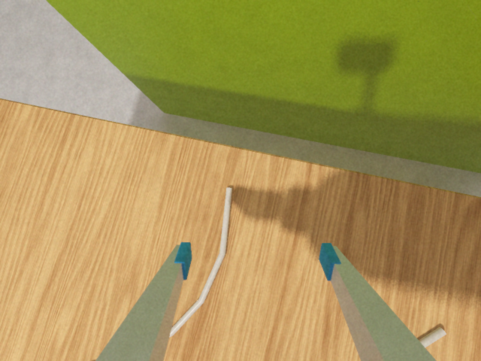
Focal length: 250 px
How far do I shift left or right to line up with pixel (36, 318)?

My estimate is 21.2 centimetres left.

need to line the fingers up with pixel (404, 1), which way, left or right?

Pretty sure it's right.

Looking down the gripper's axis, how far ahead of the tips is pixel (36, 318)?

Something like 4.1 centimetres.

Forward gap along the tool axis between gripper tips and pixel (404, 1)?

27.1 centimetres from the fingertips.

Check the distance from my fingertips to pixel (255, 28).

My estimate: 42.2 centimetres.

